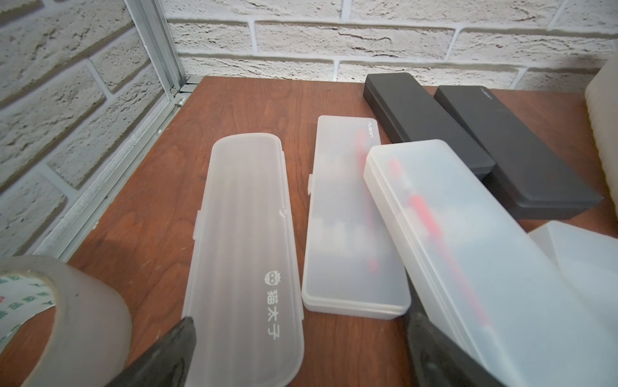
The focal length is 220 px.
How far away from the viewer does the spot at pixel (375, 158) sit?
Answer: Roughly 17.7 cm
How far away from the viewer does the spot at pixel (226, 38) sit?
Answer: Roughly 36.7 cm
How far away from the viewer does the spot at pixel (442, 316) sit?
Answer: Roughly 11.4 cm
